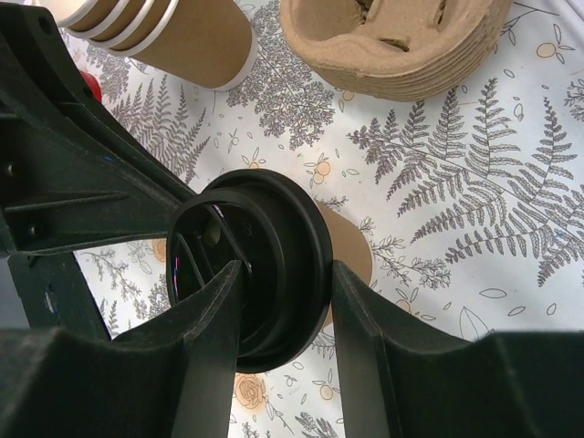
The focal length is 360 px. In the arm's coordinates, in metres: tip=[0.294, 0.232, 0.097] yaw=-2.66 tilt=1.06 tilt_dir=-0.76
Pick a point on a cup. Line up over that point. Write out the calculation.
Cup: pixel (203, 41)
Where the gripper would land: (289, 269)
Gap right in the picture ≈ -0.089 m
Gap up in the picture ≈ 0.151 m
Picture right, in the arm's axes = (cos(yaw), sin(yaw)) = (cos(-2.66), sin(-2.66)) = (-0.886, -0.463)
Picture up, in the arm's axes = (-sin(yaw), cos(yaw)) = (0.463, -0.886)
Move = gap right × picture right + gap up × picture up = -0.089 × (-0.886, -0.463) + 0.151 × (0.463, -0.886) = (0.149, -0.093) m
Target = tip + move = (0.294, 0.232) + (0.149, -0.093) = (0.443, 0.139) m
Length of the move = √(0.149² + (-0.093)²) = 0.176 m
Lined up to begin with (within 0.02 m)? 0.176 ≥ 0.02, so no
